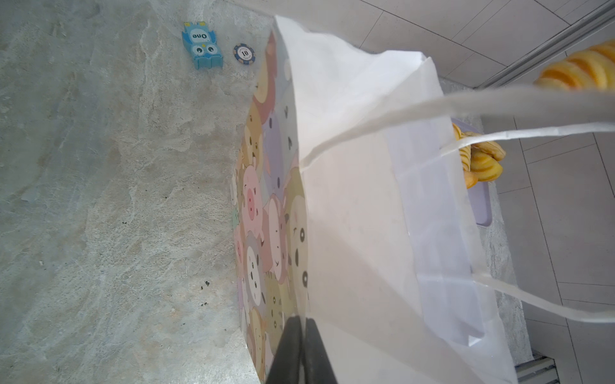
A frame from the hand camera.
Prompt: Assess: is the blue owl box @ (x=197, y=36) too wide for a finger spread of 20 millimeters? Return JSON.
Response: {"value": true}

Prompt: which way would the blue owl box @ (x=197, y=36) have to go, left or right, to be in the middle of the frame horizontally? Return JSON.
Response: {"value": "right"}

